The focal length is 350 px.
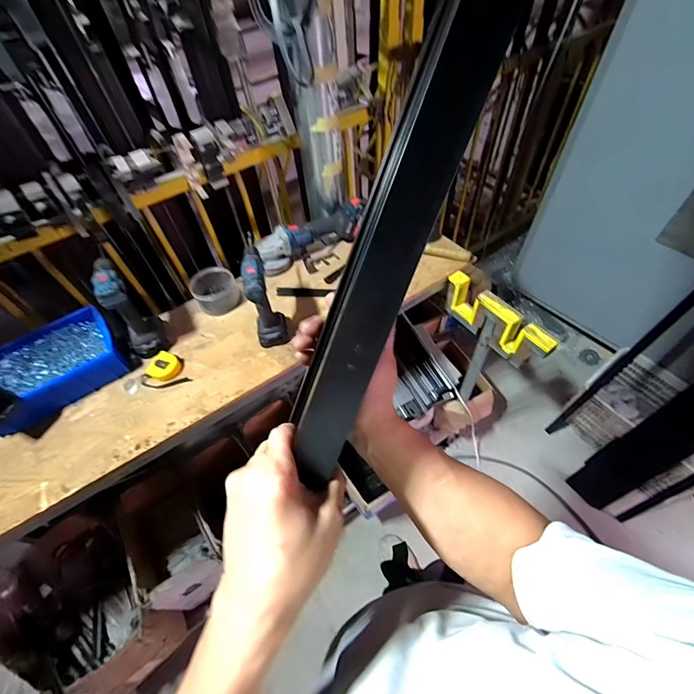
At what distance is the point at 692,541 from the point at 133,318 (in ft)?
6.707

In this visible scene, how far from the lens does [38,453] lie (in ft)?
2.499

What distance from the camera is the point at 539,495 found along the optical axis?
1482 millimetres

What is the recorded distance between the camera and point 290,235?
101.9 centimetres

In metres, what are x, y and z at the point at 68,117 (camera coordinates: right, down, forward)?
(-0.672, -0.555, 0.855)

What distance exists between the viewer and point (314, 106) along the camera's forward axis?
893mm

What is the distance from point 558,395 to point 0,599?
2.242m

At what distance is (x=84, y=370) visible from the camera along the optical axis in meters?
0.823

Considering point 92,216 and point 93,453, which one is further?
point 92,216

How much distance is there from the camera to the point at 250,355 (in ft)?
2.882

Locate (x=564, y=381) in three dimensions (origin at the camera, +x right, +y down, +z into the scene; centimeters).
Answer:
(109.1, 17.2, 177.2)

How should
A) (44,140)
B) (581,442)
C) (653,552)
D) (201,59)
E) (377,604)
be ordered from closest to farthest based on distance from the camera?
(377,604)
(44,140)
(201,59)
(653,552)
(581,442)

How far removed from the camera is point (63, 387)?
31.64 inches

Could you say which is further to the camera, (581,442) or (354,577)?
(581,442)

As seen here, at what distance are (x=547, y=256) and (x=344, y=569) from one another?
1.705 metres

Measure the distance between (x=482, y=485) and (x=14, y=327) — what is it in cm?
126.3

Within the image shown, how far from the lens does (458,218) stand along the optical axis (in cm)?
208.0

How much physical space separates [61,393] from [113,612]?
0.741 meters

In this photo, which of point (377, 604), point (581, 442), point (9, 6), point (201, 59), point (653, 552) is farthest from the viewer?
point (581, 442)

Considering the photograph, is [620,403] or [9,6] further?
[620,403]

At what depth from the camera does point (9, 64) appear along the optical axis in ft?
2.123

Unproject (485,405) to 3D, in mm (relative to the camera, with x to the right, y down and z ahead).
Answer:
(595, 251, 1515)

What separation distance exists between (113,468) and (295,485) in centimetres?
67.1
